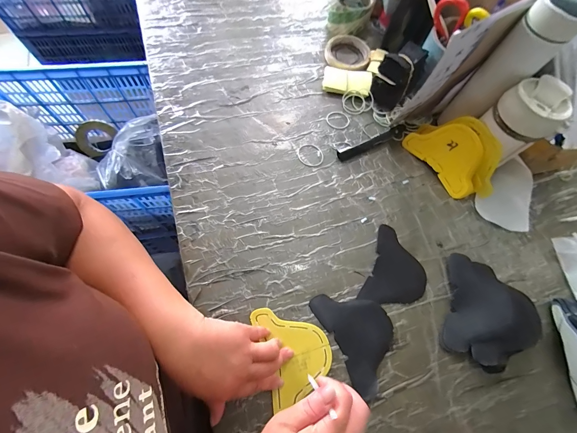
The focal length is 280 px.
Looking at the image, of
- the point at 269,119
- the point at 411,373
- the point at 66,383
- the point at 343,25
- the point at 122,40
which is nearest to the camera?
the point at 66,383

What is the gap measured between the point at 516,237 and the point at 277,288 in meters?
0.40

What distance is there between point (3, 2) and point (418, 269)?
1.64 m

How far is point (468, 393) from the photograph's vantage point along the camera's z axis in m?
0.37

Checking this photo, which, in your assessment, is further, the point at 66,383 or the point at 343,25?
the point at 343,25

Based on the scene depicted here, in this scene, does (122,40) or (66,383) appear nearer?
(66,383)

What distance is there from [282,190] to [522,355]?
0.42 meters

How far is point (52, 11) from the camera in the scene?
1097mm

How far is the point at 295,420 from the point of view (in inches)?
9.50

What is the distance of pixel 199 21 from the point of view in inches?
22.94

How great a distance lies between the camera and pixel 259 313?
0.38 metres

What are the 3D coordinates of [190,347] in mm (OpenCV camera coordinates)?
(-103, 138, 289)

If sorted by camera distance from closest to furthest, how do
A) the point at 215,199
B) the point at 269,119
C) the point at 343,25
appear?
the point at 215,199 < the point at 269,119 < the point at 343,25

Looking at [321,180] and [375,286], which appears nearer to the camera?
[375,286]

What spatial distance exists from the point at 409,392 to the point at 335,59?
60.1 cm

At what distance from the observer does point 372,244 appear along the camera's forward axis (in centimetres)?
43.8

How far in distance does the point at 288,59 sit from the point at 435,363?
23.57 inches

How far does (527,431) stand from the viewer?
354mm

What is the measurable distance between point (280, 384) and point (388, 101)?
0.50 metres

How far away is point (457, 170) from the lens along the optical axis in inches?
18.14

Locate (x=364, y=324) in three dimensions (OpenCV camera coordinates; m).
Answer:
(0.108, 0.153, 0.391)

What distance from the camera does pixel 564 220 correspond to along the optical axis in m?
0.47

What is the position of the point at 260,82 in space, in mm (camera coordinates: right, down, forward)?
(-55, -265, 542)
